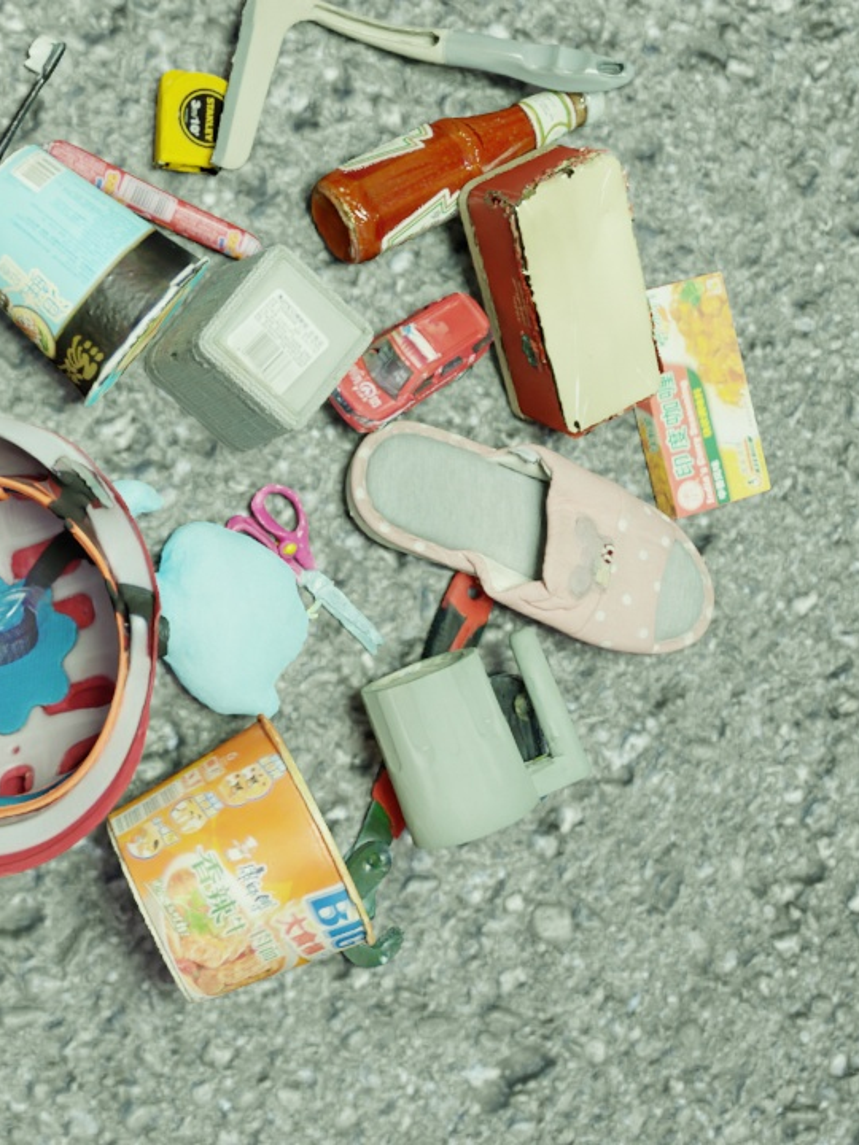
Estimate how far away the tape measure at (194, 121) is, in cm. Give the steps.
Edges: (188, 70), (188, 173)
Physical size across the line of sight ≈ 6.2 cm
Size in the image = 173 - 70 = 103 px
Focal length ≈ 1460 px
Distance from the camera = focal length * physical size / size in the image = 1460 * 6.2 / 103 = 87.9 cm
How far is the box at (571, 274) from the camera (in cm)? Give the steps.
Edges: (530, 153), (597, 425)
Physical size across the line of sight ≈ 17.6 cm
Size in the image = sqrt((597 - 530)^2 + (425 - 153)^2) = 280 px
Distance from the camera = focal length * physical size / size in the image = 1460 * 17.6 / 280 = 91.8 cm
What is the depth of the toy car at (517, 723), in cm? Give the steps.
Edges: (502, 672), (538, 760)
Physical size across the line of sight ≈ 6.3 cm
Size in the image = sqrt((538 - 502)^2 + (760 - 672)^2) = 95 px
Distance from the camera = focal length * physical size / size in the image = 1460 * 6.3 / 95 = 96.8 cm
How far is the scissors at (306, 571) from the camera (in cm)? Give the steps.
Edges: (248, 502), (381, 641)
Physical size across the line of sight ≈ 12.2 cm
Size in the image = sqrt((381 - 248)^2 + (641 - 502)^2) = 192 px
Distance from the camera = focal length * physical size / size in the image = 1460 * 12.2 / 192 = 92.8 cm
